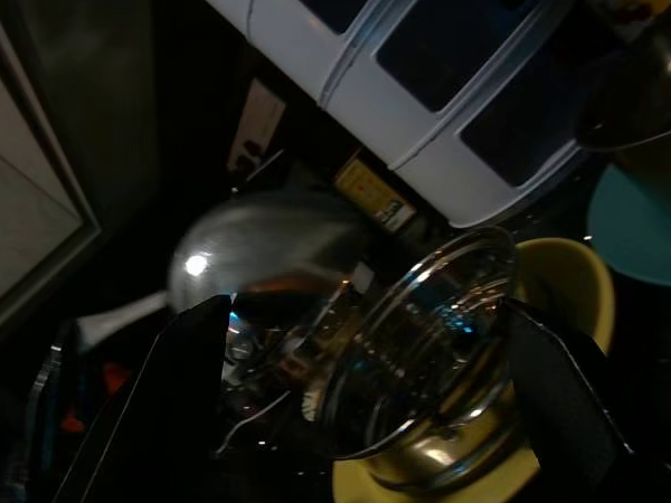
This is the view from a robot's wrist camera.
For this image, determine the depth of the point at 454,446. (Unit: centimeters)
21.1 centimeters
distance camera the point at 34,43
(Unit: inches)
25.0 inches
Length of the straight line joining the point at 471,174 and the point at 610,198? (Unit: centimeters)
15.4 centimeters
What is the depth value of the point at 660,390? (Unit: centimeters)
18.5 centimeters
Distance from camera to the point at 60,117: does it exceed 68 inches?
No
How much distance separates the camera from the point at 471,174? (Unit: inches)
16.5 inches
